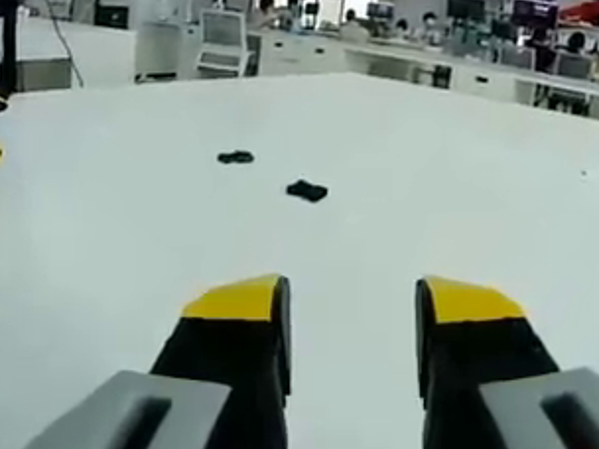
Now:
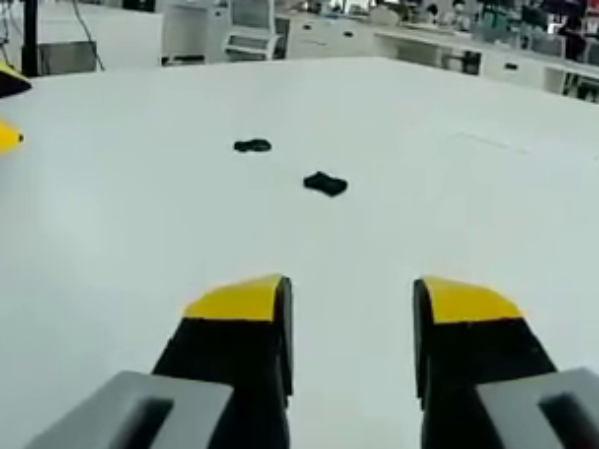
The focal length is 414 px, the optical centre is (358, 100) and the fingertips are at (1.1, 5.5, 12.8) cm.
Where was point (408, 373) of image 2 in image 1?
[410, 372]
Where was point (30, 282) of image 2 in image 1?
[24, 291]
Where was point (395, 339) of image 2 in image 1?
[394, 340]
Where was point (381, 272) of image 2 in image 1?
[370, 274]
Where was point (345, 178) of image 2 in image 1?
[325, 185]
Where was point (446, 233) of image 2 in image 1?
[430, 236]
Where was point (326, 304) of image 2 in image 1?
[317, 299]
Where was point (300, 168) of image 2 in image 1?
[282, 177]
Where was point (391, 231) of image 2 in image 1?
[375, 235]
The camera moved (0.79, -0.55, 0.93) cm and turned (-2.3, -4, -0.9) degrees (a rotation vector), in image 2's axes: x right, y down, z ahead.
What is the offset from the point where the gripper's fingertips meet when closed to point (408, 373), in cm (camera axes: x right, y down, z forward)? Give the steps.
Match in image 1: (410, 372)
Lens distortion: too large to triangulate
Estimated depth ~ 14.7 cm
Right of the camera ~ 2.1 cm
Down from the camera ~ 11.6 cm
From the fingertips = (right, down, depth) - fingertips = (2.1, 11.6, 14.7) - (1.1, 5.5, 12.8) = (1.0, 6.1, 1.9) cm
If I closed now, would that point be between the fingertips? no
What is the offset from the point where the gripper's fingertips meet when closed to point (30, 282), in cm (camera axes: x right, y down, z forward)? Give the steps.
Match in image 1: (24, 291)
Lens distortion: large, but it mostly cancels out here
Corrected for the turn = (24, 291) rotated by (2.3, 4, 0.9) degrees = (72, 257)
Parallax in x = 72 - 30 = 42 px
Pixels from centre = 72 - 358 = -286 px
Depth = (focal length * move right - pixels from centre * move ahead) / parallax = (414 * 0.79 - (-286) * 0.93) / 42 = (327.06 - (-265.98)) / 42 = 593.04 / 42 = 14.1 cm
Right of the camera ~ -16.2 cm
Down from the camera ~ 9.0 cm
From the fingertips = (right, down, depth) - fingertips = (-16.2, 9.0, 14.1) - (1.1, 5.5, 12.8) = (-17.3, 3.5, 1.3) cm
If I closed now, would that point be between the fingertips? no
